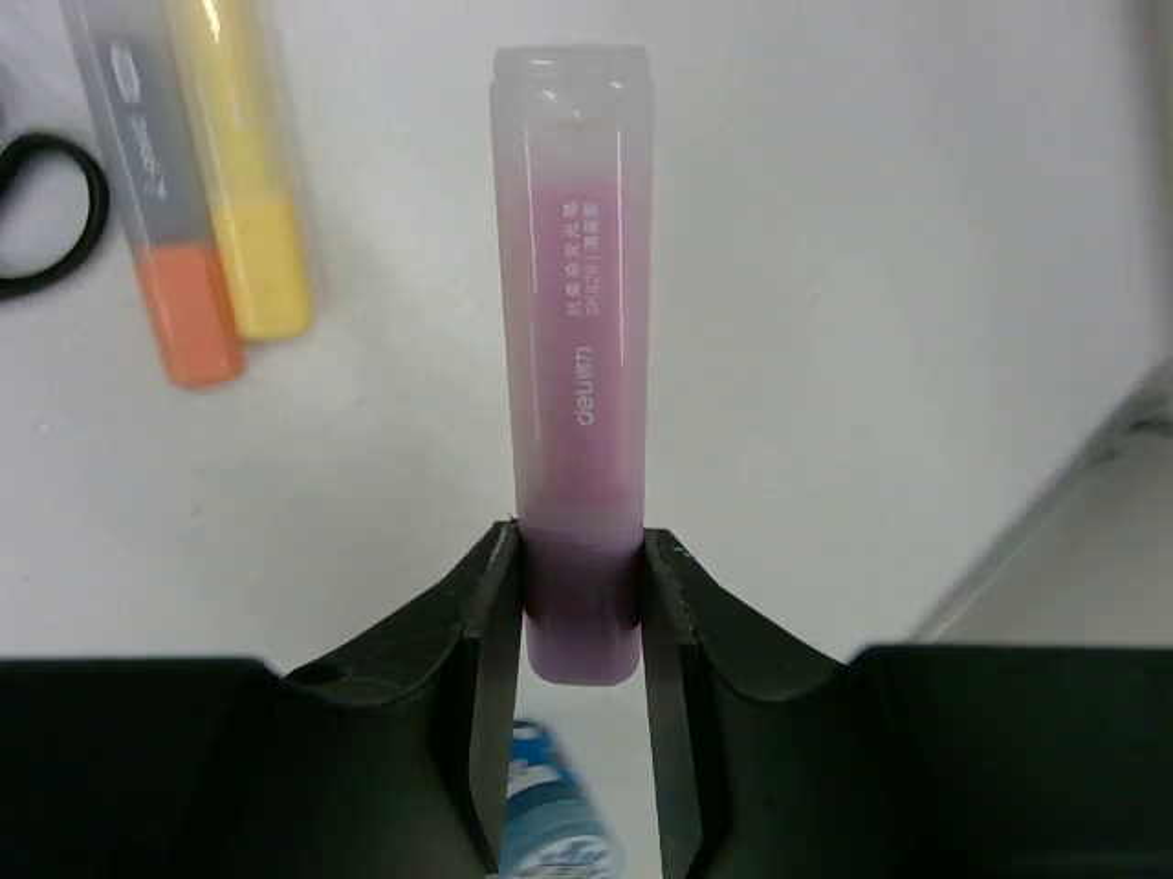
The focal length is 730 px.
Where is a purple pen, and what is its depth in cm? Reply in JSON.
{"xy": [572, 105], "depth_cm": 10.1}
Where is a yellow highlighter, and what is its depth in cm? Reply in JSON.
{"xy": [217, 44], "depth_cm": 20.1}
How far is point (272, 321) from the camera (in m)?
0.231
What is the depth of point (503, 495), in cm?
31.7
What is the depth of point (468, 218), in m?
0.264
